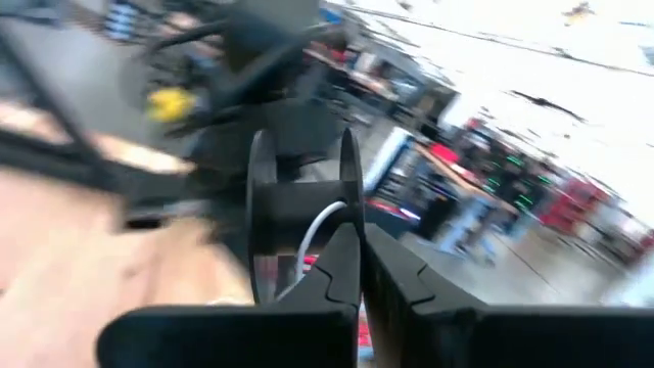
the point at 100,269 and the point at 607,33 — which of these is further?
the point at 607,33

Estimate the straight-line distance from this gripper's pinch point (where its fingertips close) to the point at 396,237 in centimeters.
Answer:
257.6

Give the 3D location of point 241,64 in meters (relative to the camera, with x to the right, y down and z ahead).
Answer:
(-0.059, -0.082, 0.229)

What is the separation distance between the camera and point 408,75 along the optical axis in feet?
15.619

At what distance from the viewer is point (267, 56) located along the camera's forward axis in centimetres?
22.3

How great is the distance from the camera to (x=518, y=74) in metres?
4.078

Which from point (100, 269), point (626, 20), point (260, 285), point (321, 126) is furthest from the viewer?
point (626, 20)

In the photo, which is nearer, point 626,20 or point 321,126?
point 321,126

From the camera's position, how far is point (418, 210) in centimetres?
359.4

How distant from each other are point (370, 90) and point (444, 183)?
211.3cm

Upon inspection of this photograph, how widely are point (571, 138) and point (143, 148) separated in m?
4.611

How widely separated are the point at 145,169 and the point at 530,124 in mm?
4519

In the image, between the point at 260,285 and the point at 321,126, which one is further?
the point at 321,126

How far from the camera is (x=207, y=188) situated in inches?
8.73

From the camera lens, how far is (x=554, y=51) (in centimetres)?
384.3

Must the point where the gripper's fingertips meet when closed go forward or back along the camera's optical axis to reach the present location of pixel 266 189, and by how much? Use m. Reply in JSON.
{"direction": "forward", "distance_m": 0.026}

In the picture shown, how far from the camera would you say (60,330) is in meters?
0.315

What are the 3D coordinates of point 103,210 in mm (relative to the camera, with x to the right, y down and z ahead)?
(-325, 42, 474)

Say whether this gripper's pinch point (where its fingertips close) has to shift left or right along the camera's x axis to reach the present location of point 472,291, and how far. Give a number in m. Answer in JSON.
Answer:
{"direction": "right", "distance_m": 1.343}

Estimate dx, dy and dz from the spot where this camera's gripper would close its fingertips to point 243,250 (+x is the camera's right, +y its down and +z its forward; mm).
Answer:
(-70, 31, 127)

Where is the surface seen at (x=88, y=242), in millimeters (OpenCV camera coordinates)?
(-303, 78, 414)

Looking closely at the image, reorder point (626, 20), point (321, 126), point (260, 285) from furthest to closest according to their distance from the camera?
point (626, 20), point (321, 126), point (260, 285)

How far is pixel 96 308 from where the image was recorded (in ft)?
1.152

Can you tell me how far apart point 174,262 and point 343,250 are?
0.449m

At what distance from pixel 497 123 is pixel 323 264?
4713 millimetres

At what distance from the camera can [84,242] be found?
41.1 cm

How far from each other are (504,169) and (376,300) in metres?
4.071
